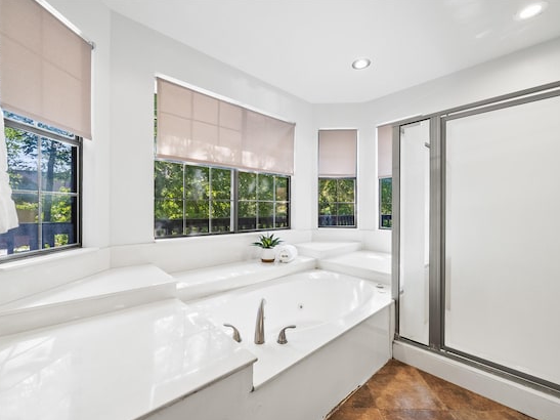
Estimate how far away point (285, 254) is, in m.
2.74
